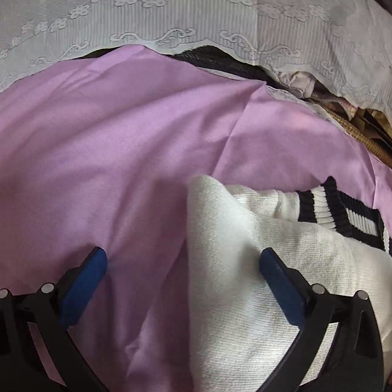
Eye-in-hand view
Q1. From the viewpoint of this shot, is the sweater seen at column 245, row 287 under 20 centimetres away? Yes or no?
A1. yes

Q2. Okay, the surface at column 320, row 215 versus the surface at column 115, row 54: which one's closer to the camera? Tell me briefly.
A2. Closer: the surface at column 320, row 215

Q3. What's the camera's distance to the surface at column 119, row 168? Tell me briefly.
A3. Maybe 13.1 centimetres.

